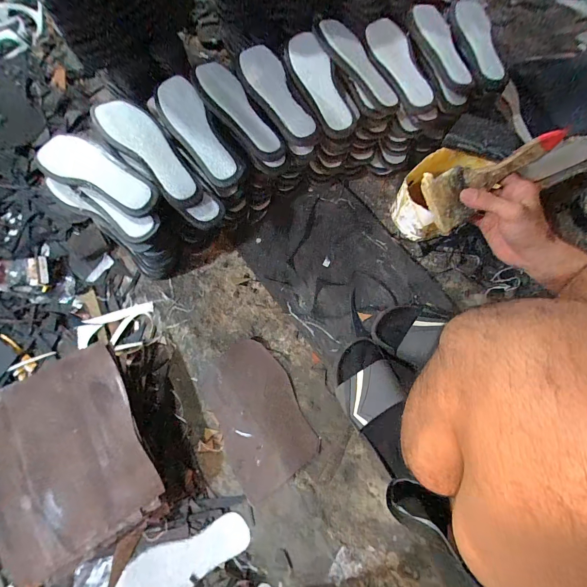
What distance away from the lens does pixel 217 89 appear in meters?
0.568

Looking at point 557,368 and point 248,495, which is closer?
point 557,368

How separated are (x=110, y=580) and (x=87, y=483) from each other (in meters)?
0.204

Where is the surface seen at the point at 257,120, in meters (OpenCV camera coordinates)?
(-0.065, -0.313, 0.558)

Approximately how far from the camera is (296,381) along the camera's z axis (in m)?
0.582

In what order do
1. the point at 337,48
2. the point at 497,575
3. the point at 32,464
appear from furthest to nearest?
the point at 337,48 > the point at 32,464 > the point at 497,575

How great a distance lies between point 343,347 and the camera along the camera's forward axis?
1.931ft

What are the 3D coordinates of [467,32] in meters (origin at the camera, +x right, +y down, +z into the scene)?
(0.356, -0.534, 0.631)

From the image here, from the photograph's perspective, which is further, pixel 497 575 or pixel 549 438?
pixel 497 575

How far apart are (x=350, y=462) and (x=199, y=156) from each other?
1.971 ft

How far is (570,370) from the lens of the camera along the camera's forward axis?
13.6 cm

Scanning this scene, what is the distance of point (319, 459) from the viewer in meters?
0.537

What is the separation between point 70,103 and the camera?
0.784m

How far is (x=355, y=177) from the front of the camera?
716 mm

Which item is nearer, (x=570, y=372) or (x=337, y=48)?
(x=570, y=372)

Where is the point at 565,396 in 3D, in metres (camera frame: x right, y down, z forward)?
(0.118, 0.045, 0.134)

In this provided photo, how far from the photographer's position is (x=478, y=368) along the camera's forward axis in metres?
0.166

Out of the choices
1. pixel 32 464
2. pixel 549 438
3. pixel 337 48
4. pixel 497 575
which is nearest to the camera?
pixel 549 438

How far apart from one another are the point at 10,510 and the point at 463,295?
2.737ft

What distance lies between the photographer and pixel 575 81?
805mm

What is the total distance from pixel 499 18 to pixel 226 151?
879 mm

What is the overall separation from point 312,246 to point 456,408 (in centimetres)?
51.8

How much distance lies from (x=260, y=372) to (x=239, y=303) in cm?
14.7
